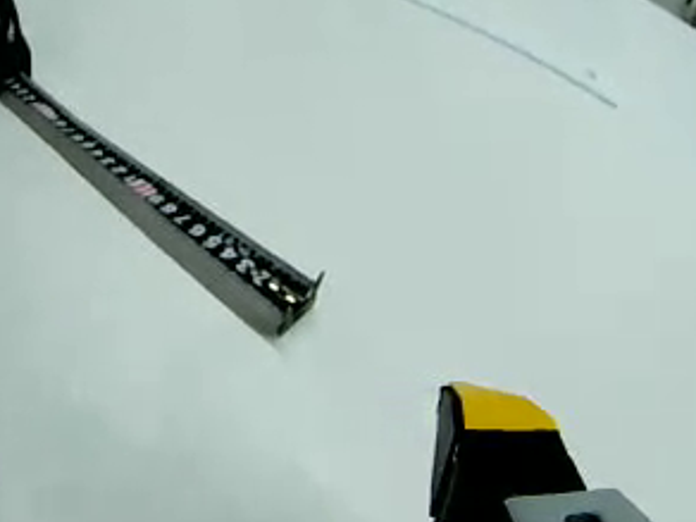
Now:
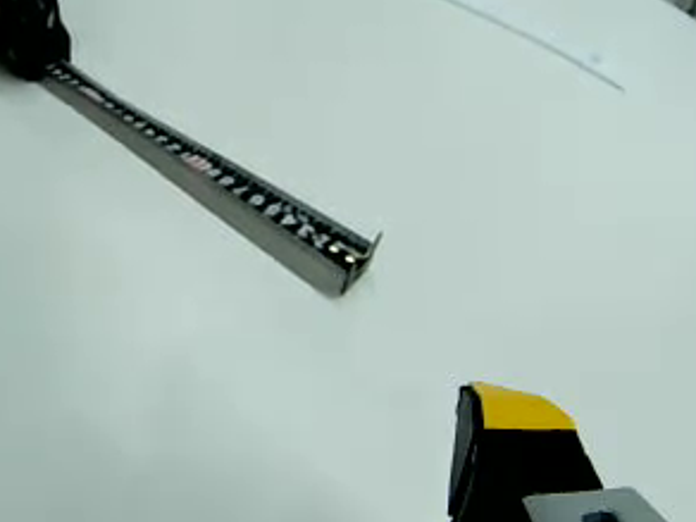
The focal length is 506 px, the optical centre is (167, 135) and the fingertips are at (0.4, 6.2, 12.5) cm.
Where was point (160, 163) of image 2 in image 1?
[106, 186]
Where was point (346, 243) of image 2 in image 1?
[286, 282]
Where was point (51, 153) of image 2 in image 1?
[6, 170]
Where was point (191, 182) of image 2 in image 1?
[134, 207]
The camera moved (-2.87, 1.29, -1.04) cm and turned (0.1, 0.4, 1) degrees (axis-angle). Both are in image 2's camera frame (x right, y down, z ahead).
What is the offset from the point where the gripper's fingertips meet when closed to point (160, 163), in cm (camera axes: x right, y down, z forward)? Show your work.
In image 1: (106, 186)
Lens distortion: small
With the camera's turn undone = (106, 186) rotated by (-0.1, -0.4, -1) degrees = (103, 188)
Parallax in x = 103 − 160 = -57 px
Pixels from centre = 103 − 167 = -64 px
Depth = (focal length × move right − pixels from centre × move ahead) ÷ parallax = (506 × (-2.87) − (-64) × (-1.04)) ÷ (-57) = (-1452.22 − 66.56) ÷ (-57) = -1518.78 ÷ (-57) = 26.6 cm
Right of the camera = (x − centre x) × depth ÷ focal length = (160 − 167) × 26.6 ÷ 506 = -0.4 cm
Down from the camera = (y − centre y) × depth ÷ focal length = (163 − 135) × 26.6 ÷ 506 = 1.5 cm
Offset = (right, down, depth) − fingertips = (-0.4, 1.5, 26.6) − (0.4, 6.2, 12.5) = (-0.8, -4.7, 14.1) cm
Between the fingers? no
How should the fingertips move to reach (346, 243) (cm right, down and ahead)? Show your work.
In image 1: (286, 282)
Lens distortion: too large to triangulate
Depth ≈ 21.0 cm
Right of the camera ≈ 7.9 cm
Down from the camera ≈ 4.7 cm
Offset = (right, down, depth) − fingertips = (7.9, 4.7, 21.0) − (0.4, 6.2, 12.5) = (7.5, -1.5, 8.5) cm
Between the fingers? no
